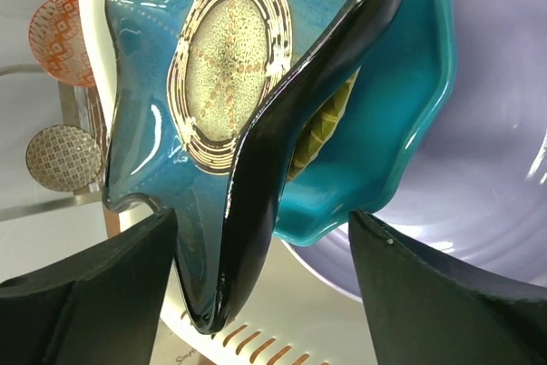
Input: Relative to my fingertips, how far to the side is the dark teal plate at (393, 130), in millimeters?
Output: 55 millimeters to the right
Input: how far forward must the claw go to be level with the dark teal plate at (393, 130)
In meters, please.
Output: around 0.025 meters
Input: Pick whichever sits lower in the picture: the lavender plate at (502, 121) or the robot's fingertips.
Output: the robot's fingertips
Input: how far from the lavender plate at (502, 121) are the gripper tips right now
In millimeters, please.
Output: around 112 millimeters
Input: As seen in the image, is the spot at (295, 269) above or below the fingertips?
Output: below
